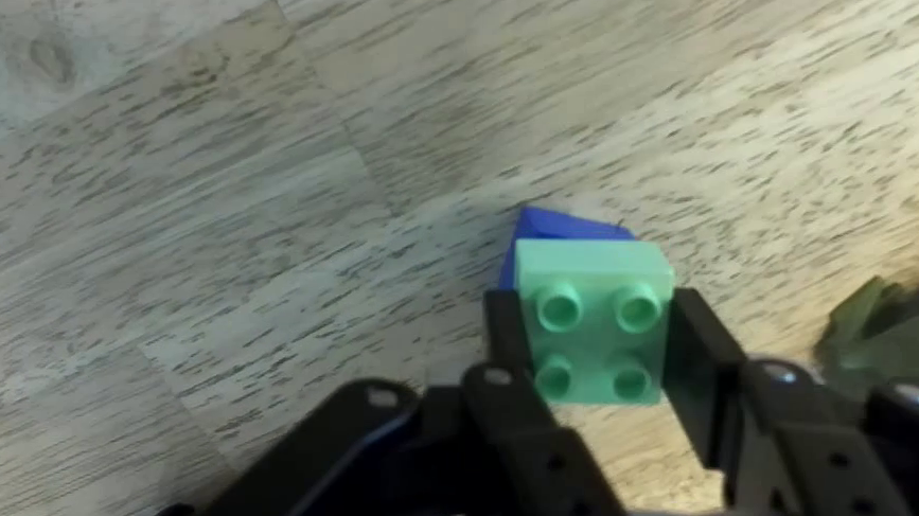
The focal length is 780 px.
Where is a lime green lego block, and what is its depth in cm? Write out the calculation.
Location: (597, 284)
Opposite edges: (595, 241), (595, 403)
Apparent size = 403 - 241 = 162 px
Physical size ~ 3.5 cm
Depth = focal length * physical size / apparent size = 780 * 3.5 / 162 = 16.9 cm
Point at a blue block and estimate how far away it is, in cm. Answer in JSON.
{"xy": [549, 226], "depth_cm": 19.5}
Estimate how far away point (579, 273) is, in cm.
16.0
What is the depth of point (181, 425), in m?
0.23
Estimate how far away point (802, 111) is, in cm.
20.4
